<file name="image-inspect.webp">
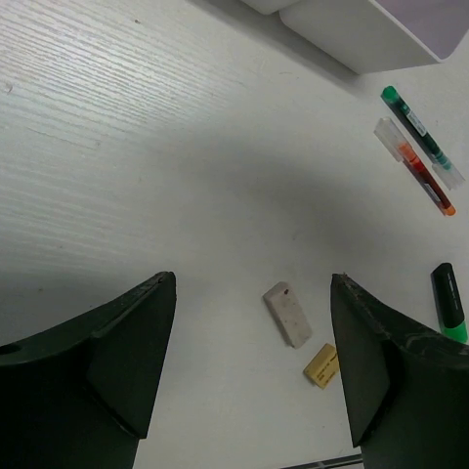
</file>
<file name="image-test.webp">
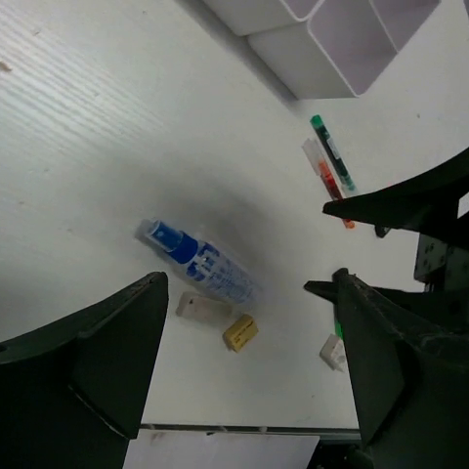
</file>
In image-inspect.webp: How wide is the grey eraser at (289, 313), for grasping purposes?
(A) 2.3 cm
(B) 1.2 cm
(A) 2.3 cm
